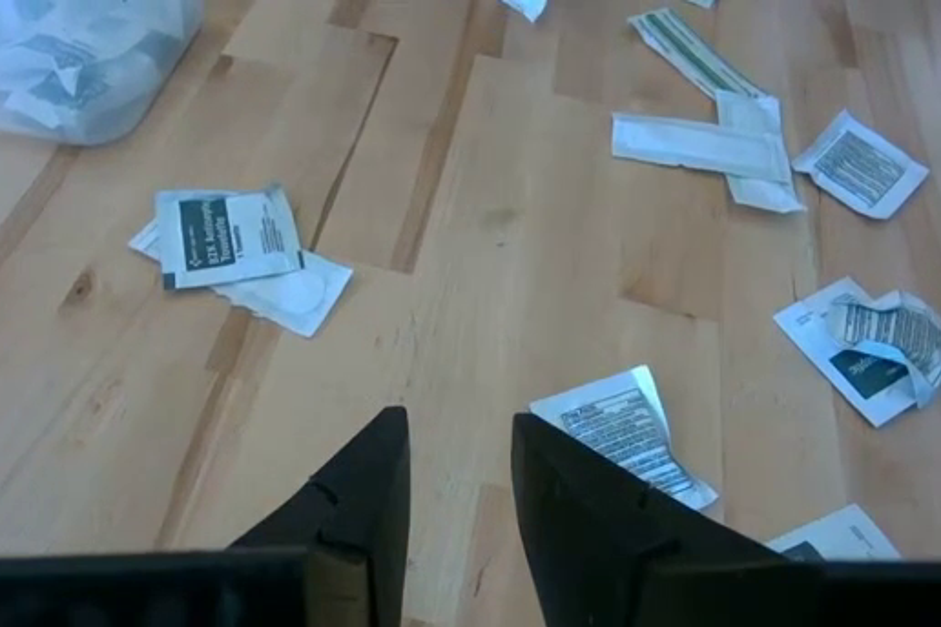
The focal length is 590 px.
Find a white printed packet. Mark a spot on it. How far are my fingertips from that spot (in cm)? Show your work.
Where the fingertips would meet: pixel (468, 436), depth ≈ 11.0 cm
White printed packet: pixel (868, 174), depth ≈ 29.8 cm
Forward = object depth - fingertip depth = 29.8 - 11.0 = 18.8 cm
Right of the fingertips ≈ 22.2 cm
Down from the fingertips ≈ -10.0 cm
Straight-line distance = sqrt(forward^2 + right^2 + down^2) = sqrt(18.8^2 + 22.2^2 + (-10.0)^2) = 30.8 cm
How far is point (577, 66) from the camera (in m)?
0.326
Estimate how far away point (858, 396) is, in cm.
23.4
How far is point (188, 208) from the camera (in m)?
0.254
